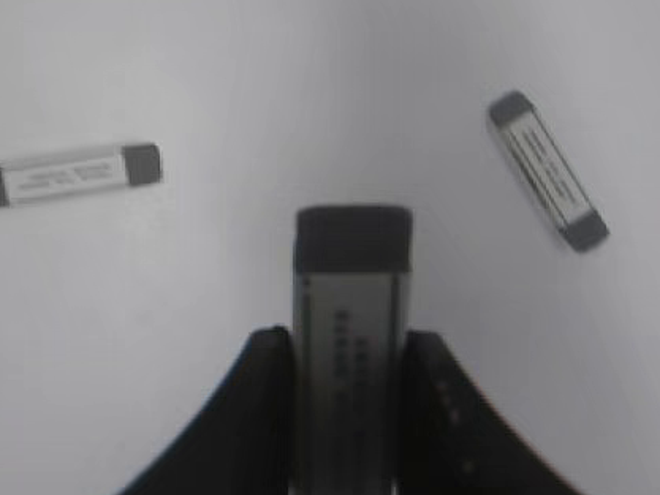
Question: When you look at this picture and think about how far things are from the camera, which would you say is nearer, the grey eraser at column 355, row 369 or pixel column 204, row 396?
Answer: grey eraser at column 355, row 369

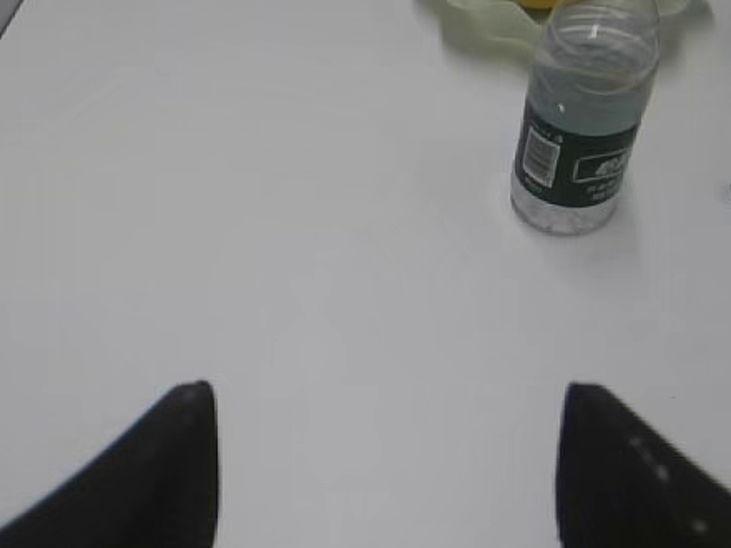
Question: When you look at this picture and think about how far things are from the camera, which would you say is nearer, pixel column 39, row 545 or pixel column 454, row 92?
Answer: pixel column 39, row 545

